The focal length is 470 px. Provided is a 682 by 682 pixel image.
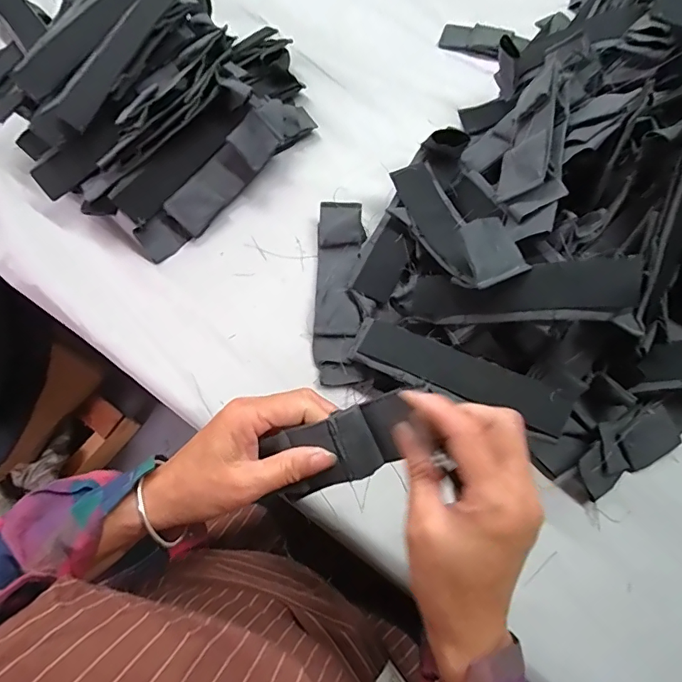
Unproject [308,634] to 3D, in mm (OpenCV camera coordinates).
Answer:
(-24, 218, 347)

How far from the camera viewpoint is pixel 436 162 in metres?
0.492

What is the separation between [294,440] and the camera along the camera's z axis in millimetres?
304

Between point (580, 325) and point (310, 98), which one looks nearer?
point (580, 325)

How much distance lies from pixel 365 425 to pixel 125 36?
19.01 inches

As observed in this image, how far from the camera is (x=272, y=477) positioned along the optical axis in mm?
288

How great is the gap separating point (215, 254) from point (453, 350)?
275 millimetres

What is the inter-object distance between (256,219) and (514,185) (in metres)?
0.276

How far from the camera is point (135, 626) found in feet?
0.721

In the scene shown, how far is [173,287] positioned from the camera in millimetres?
503

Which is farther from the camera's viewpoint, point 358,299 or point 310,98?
point 310,98

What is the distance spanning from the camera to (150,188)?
498mm

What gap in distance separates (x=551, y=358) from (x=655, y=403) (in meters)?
0.114

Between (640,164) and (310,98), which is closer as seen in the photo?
(640,164)

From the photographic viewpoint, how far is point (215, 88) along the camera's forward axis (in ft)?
1.575

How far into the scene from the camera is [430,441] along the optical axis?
255 mm

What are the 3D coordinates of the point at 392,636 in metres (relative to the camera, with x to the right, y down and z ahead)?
(0.047, 0.272, 0.430)

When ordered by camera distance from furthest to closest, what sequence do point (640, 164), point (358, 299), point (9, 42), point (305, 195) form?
1. point (9, 42)
2. point (305, 195)
3. point (358, 299)
4. point (640, 164)

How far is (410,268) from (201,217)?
0.234 metres

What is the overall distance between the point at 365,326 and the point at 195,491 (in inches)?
9.15

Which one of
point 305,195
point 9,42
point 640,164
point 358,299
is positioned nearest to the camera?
point 640,164

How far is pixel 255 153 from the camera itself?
507mm

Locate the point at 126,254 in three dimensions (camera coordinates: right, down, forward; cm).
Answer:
(-23.6, -9.5, 51.3)
